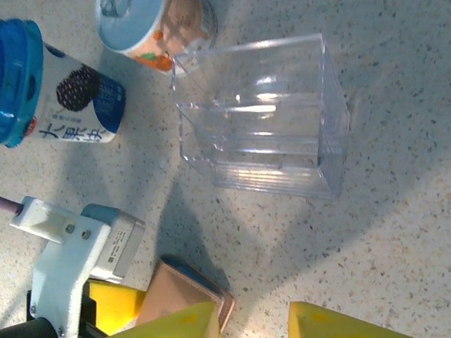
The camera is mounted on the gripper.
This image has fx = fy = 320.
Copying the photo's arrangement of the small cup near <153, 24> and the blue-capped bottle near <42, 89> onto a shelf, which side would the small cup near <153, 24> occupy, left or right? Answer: Right
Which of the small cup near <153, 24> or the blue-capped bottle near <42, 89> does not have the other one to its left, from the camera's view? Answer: The blue-capped bottle
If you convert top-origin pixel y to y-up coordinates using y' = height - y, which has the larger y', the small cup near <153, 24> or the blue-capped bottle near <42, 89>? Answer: The small cup
